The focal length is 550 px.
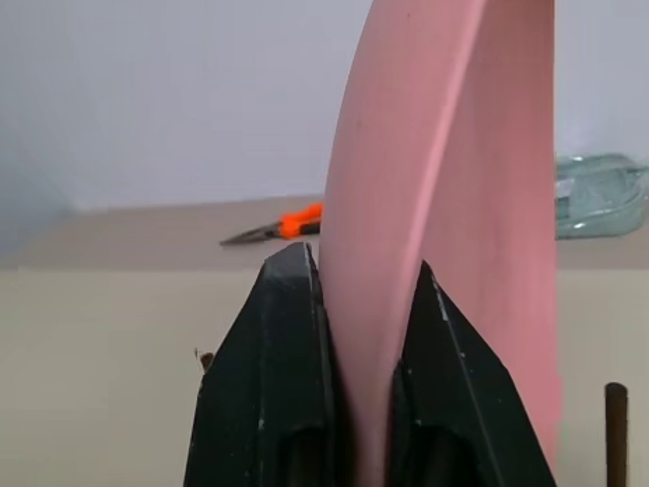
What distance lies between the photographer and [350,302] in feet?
0.22

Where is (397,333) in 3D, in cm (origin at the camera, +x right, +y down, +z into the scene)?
(0.8, 1.0, 6.4)

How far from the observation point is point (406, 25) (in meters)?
0.07

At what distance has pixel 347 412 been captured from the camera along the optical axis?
6.6 cm

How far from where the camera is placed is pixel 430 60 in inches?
2.44

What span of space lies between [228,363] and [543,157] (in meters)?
0.17

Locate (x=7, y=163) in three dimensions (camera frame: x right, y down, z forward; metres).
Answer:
(-0.512, -0.130, 0.846)

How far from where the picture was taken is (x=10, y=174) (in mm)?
855

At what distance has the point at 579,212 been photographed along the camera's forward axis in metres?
0.48

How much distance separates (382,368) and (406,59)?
0.117ft

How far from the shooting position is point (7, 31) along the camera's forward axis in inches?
29.47

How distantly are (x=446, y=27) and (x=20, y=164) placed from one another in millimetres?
932

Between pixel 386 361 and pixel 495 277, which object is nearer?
pixel 386 361

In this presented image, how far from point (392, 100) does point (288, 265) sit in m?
0.03

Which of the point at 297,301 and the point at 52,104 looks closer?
the point at 297,301

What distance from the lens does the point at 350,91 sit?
7.5cm
